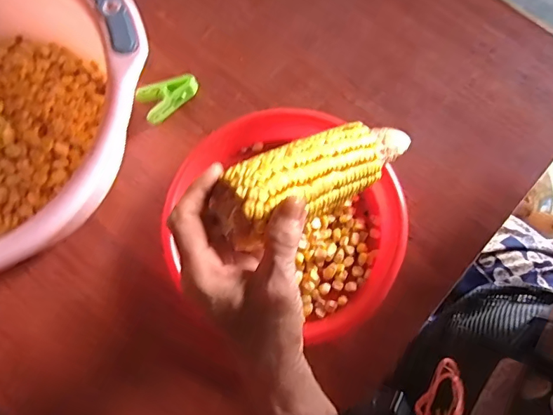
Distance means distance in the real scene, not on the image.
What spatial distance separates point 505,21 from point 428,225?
9.38 inches

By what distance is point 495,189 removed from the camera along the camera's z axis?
1.338 ft

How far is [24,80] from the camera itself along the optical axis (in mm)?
444

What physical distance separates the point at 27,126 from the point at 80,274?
13.6 centimetres

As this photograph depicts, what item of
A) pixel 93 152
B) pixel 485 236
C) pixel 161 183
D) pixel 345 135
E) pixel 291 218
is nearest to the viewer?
pixel 291 218

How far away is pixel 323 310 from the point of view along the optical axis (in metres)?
0.39

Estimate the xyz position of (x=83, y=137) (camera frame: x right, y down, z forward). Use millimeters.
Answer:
(-176, -64, 435)

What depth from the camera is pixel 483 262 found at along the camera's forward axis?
1.569ft

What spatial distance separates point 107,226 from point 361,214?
23.1 centimetres

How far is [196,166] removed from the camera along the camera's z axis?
0.42 meters

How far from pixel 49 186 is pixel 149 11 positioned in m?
0.21

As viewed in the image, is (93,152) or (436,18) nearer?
(93,152)

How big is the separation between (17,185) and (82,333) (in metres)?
0.14

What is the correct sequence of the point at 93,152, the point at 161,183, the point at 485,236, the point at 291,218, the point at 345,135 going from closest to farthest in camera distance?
the point at 291,218 < the point at 345,135 < the point at 93,152 < the point at 485,236 < the point at 161,183

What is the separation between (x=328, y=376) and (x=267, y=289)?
16.0 cm

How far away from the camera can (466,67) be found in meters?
0.45

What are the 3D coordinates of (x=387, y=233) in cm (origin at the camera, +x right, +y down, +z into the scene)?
(10.0, 2.4, 40.2)

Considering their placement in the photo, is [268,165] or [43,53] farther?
[43,53]

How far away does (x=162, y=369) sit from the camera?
38.5cm

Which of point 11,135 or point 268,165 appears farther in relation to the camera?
point 11,135

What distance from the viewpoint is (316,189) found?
0.28 m

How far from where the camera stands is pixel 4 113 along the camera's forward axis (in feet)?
1.36

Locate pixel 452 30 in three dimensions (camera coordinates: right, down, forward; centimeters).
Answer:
(18.2, -18.3, 46.4)
